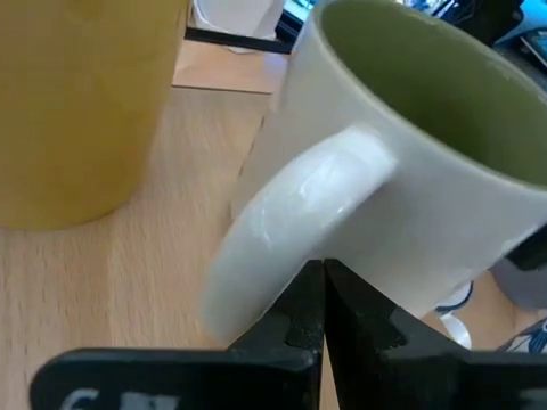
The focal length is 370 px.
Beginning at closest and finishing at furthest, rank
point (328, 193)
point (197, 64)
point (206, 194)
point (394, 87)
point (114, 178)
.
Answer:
point (328, 193) → point (114, 178) → point (394, 87) → point (206, 194) → point (197, 64)

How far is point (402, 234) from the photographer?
0.101 meters

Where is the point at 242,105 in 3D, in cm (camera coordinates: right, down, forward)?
(-1.9, -6.2, 23.0)

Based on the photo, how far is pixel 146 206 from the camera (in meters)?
0.159

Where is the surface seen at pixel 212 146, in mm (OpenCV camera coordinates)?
(-33, -32, 201)

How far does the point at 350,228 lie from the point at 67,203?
0.312 feet

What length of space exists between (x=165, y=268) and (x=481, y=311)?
373mm

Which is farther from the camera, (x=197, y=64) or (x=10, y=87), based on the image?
(x=197, y=64)

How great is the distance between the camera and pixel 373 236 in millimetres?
103

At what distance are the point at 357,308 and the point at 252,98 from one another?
189 mm

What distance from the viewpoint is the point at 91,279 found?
133mm

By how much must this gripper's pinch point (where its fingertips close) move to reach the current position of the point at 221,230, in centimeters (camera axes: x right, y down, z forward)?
(-3.8, -0.8, 6.2)

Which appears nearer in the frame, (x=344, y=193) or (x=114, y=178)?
(x=344, y=193)

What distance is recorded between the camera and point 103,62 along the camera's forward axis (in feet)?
0.288

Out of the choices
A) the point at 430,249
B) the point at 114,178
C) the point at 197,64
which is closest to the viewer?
the point at 430,249

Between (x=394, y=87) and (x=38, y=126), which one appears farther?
(x=394, y=87)

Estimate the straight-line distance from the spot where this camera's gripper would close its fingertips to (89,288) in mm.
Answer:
82

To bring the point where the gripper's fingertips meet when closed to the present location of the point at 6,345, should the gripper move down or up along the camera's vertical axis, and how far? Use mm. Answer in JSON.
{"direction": "down", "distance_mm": 22}

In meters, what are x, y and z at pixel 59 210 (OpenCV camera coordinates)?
(-0.074, 0.002, 0.129)

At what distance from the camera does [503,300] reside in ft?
1.357

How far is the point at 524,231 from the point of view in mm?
104

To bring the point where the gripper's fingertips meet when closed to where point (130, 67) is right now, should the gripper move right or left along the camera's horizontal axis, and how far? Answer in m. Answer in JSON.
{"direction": "left", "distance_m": 0.050}

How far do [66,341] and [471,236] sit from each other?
127 mm

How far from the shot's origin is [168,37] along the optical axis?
9.8 cm

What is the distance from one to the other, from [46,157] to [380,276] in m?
0.105

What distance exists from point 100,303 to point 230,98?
146 mm

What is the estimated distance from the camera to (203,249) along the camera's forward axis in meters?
0.161
